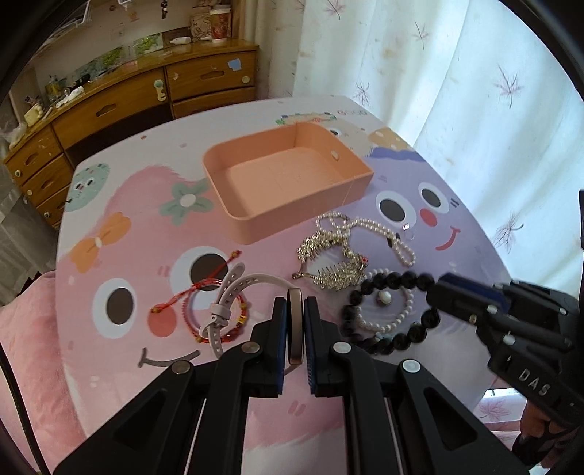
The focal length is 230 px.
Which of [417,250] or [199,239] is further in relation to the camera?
[417,250]

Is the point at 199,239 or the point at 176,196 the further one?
the point at 176,196

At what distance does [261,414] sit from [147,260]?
0.645 feet

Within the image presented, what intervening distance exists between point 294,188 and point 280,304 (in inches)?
7.96

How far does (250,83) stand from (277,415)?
0.972 metres

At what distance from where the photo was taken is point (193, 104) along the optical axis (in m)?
0.672

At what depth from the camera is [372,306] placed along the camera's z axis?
21.7cm

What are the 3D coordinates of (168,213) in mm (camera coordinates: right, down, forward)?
(-151, -43, 247)

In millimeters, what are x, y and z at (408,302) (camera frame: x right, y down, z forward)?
(131, 61, 222)

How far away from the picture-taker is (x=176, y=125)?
0.346m

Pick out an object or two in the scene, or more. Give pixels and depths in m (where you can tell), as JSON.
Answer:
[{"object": "small ring", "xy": [407, 230]}, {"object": "white curtain", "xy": [474, 91]}, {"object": "empty peach tray", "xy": [284, 179], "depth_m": 0.289}, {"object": "cartoon-print tablecloth", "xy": [127, 256], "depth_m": 0.213}, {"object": "pink-strapped watch", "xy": [295, 329], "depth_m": 0.101}, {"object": "pearl necklace", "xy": [378, 227]}]

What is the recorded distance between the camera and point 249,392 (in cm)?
6.4

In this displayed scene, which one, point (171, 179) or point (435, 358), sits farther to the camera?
point (171, 179)

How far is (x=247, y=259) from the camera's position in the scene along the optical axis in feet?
0.751

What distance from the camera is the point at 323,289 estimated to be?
0.726ft

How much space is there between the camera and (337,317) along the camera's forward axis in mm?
209

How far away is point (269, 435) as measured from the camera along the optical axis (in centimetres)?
14.7

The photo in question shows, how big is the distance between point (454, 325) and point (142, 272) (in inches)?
14.61
